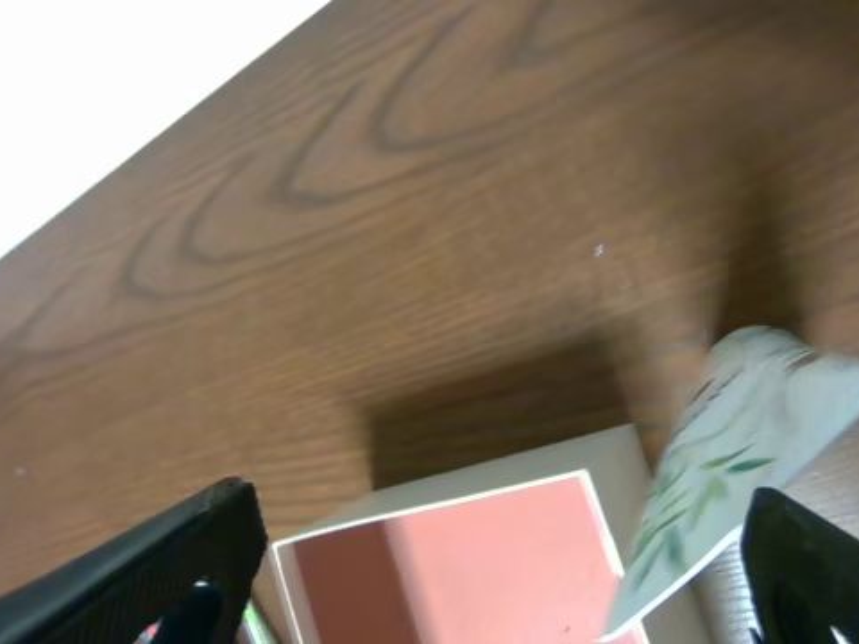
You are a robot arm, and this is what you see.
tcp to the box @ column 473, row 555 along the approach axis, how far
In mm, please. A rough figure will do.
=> 200 millimeters
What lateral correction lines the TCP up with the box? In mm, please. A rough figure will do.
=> 14 millimeters left
